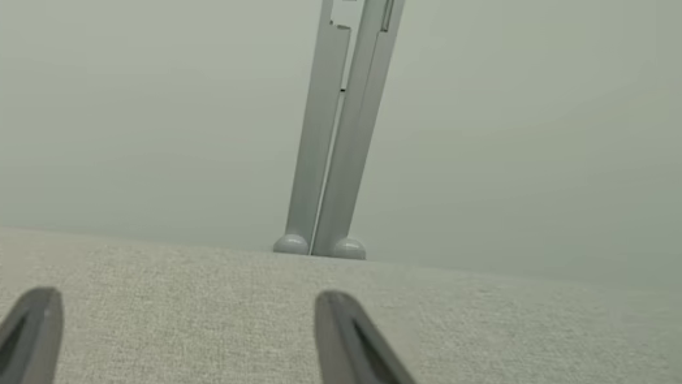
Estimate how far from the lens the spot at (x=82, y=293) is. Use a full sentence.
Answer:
Seen from the camera, the spot at (x=82, y=293) lies at a depth of 32.5cm.
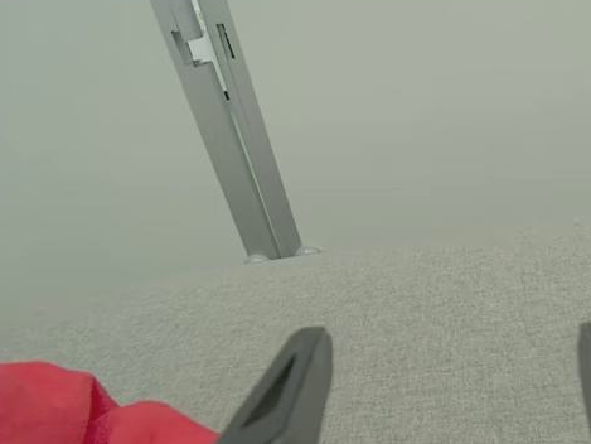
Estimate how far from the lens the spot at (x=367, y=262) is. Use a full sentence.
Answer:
Seen from the camera, the spot at (x=367, y=262) lies at a depth of 41.7cm.
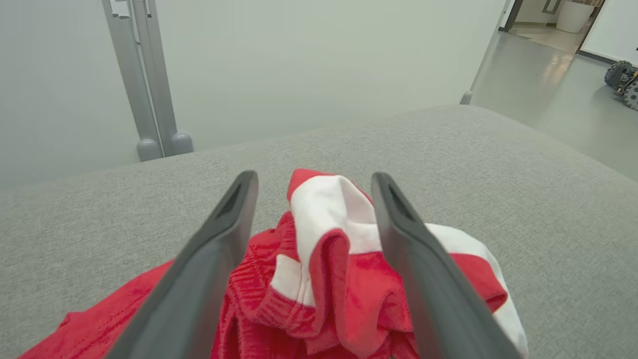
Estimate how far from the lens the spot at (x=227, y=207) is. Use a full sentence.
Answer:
Seen from the camera, the spot at (x=227, y=207) lies at a depth of 8.8cm.
